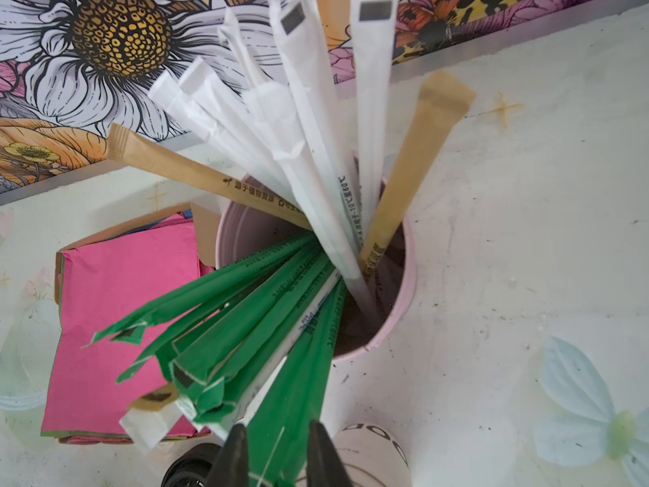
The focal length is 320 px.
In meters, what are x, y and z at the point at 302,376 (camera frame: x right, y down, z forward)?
(-0.010, 0.053, 0.138)

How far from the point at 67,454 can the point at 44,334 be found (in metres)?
0.163

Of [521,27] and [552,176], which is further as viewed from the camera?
[521,27]

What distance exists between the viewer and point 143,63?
0.294 m

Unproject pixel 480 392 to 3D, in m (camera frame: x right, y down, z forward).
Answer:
(0.123, 0.113, 0.280)

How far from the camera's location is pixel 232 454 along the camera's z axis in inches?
2.88

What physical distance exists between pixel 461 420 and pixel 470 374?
1.39 inches

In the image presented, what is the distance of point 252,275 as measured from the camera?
17.1cm

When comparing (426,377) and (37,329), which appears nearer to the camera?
(426,377)

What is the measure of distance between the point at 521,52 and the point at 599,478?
31.5 centimetres

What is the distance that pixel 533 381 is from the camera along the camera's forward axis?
273 millimetres

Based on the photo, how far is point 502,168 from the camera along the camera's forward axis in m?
0.302

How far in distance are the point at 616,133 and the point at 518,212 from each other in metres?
0.084

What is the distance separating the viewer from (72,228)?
43.6 cm

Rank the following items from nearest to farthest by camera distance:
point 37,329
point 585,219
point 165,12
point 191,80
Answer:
point 191,80 < point 165,12 < point 585,219 < point 37,329

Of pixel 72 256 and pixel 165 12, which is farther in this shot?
pixel 72 256

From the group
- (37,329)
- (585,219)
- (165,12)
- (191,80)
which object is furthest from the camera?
(37,329)

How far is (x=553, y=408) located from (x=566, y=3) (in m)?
0.309

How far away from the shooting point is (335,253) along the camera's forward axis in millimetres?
160

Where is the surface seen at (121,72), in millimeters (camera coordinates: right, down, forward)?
(-204, -159, 299)

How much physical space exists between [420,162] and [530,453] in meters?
0.257

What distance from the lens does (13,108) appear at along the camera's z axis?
0.318 m

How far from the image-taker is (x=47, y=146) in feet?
1.267
